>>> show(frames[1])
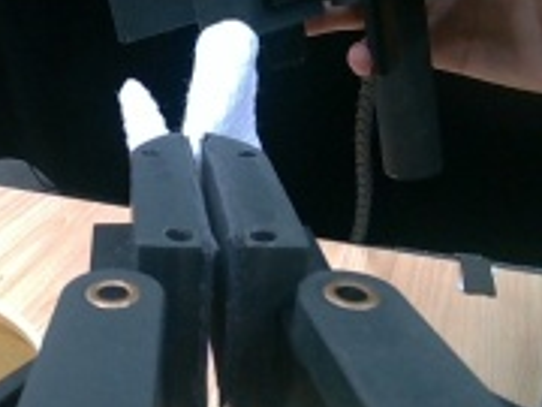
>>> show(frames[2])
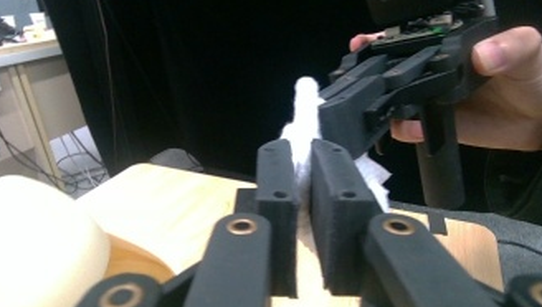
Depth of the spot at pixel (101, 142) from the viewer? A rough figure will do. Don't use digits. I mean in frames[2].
one hundred fifty-three centimetres
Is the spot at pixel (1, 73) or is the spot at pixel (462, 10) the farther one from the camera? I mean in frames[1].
the spot at pixel (1, 73)
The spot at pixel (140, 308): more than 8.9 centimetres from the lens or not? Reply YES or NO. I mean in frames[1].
NO
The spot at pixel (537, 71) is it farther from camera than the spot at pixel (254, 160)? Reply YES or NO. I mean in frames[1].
YES
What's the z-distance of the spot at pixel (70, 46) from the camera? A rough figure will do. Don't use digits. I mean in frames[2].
one hundred thirty-two centimetres
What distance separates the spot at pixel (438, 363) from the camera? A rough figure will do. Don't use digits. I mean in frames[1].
seven centimetres
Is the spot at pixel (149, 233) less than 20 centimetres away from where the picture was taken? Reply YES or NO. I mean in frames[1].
YES
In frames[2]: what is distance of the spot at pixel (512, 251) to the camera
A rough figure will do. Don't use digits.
one hundred thirty-one centimetres
